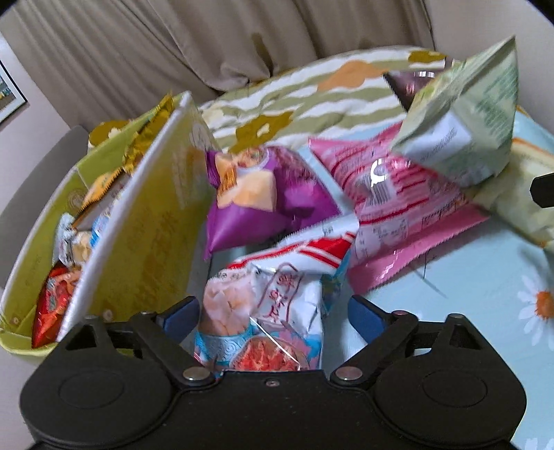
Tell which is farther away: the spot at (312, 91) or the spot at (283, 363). spot at (312, 91)
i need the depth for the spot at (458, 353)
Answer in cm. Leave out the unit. 5.8
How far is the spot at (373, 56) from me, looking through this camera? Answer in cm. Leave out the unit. 77.1
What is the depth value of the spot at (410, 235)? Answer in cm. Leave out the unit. 15.8
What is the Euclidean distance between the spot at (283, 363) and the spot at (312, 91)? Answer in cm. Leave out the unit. 89.9
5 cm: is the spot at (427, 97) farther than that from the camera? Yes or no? yes
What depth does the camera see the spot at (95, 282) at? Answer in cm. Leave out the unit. 11.0
